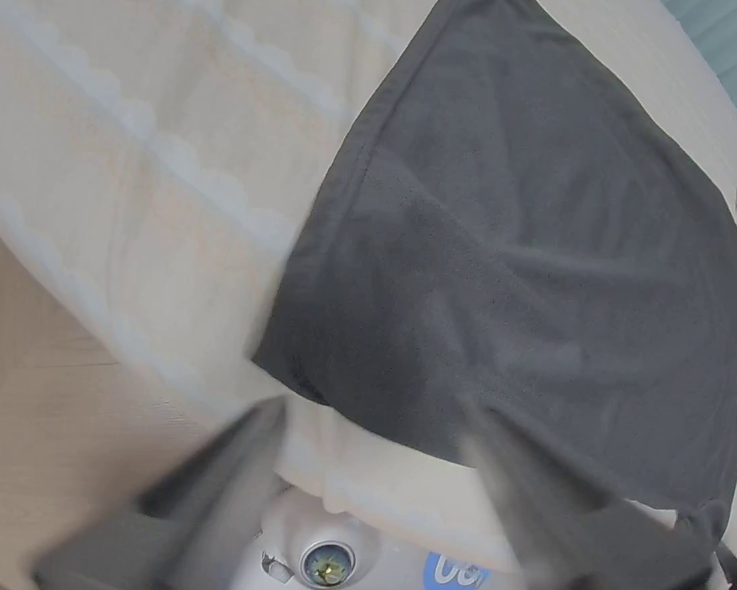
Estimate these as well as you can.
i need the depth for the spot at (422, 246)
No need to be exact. 0.17 meters
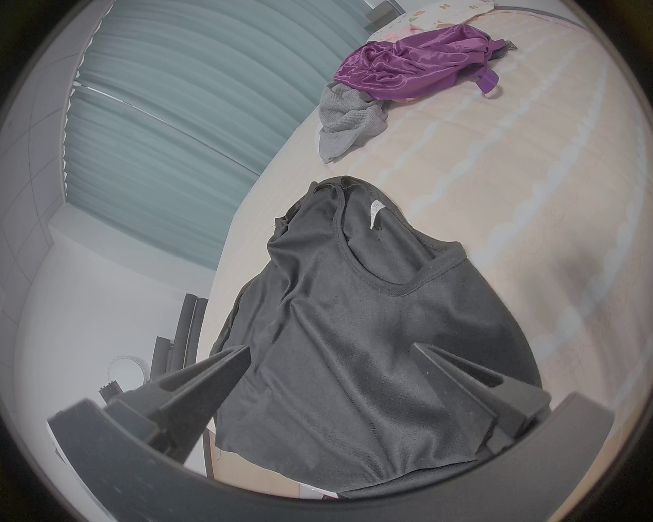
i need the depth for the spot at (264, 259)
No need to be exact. 0.41 meters
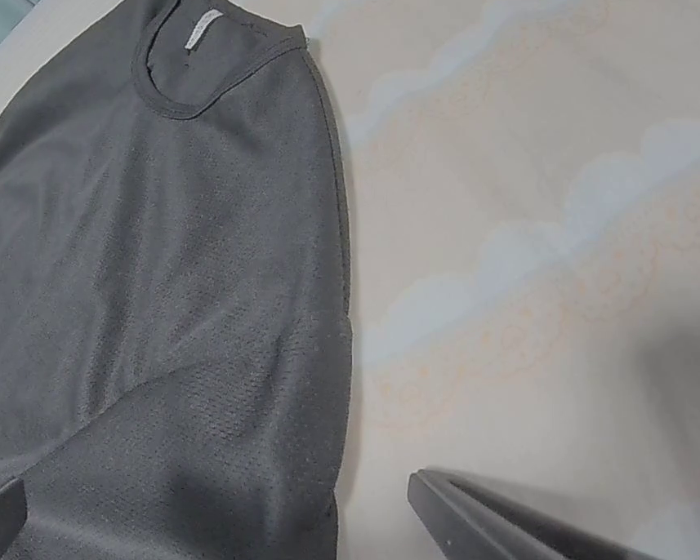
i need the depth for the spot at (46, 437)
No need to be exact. 0.14 meters
